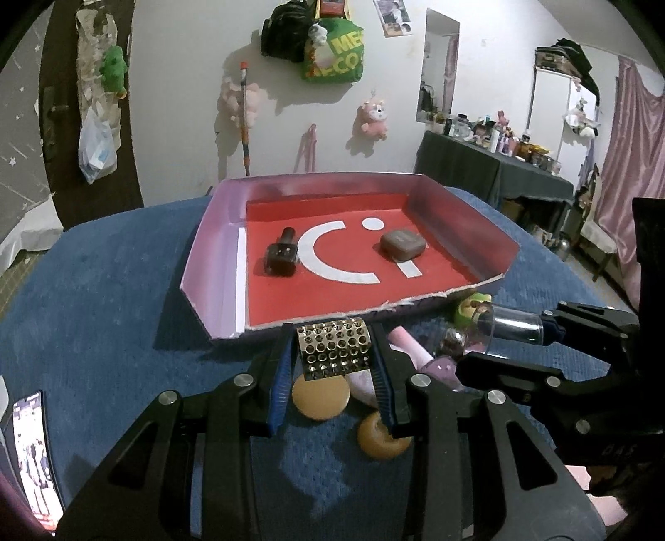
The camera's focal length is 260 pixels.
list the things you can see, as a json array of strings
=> ["black gripper", "gold studded piece", "pink-sided tray with a red bottom", "small dark bottle", "grey-brown rounded case", "tan round discs", "clear cylinder", "phone", "blue padded surface", "green bag", "pink plush toys", "wall mirror", "dark-covered table", "pink curtain"]
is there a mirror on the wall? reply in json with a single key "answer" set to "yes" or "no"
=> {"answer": "yes"}
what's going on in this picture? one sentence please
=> a black gripper holds a gold studded piece over a blue padded surface, with a pink-sided red tray and assorted small items in front of it and a room with a dark-covered table behind.
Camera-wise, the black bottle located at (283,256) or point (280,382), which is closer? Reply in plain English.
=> Point (280,382) is closer.
